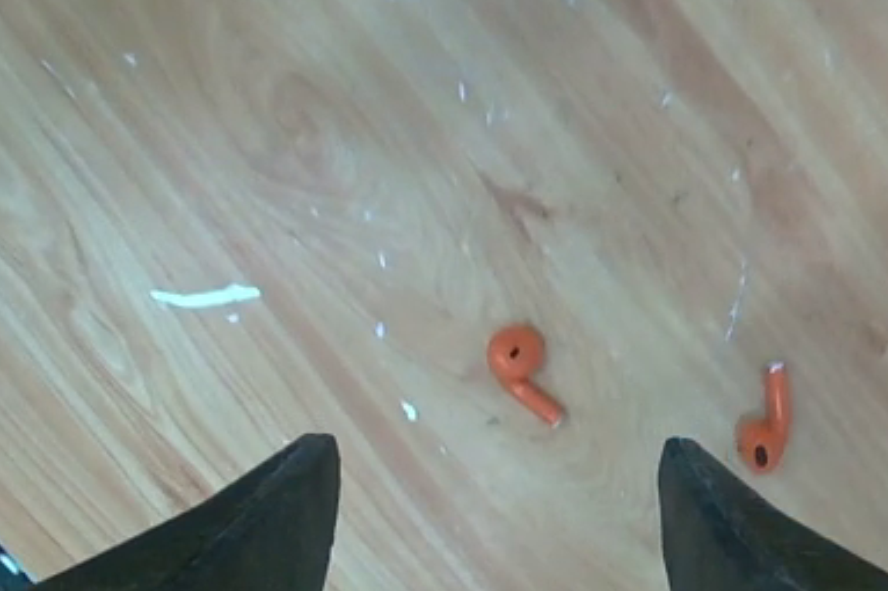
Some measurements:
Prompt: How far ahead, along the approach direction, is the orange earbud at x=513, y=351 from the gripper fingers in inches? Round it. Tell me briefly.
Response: About 4 in along the axis.

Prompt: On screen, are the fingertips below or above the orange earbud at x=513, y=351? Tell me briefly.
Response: In the picture, the fingertips are below the orange earbud at x=513, y=351.

